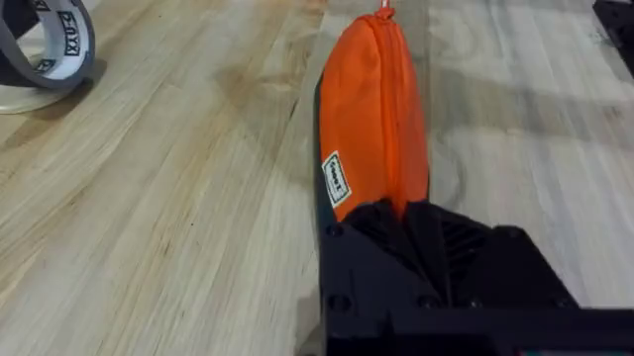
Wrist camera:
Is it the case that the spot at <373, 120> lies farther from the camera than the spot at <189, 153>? No
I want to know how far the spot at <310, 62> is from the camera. Looks like 40.3 cm.
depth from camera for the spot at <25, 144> The depth is 30.6 cm.
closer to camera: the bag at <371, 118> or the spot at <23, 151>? Closer: the bag at <371, 118>
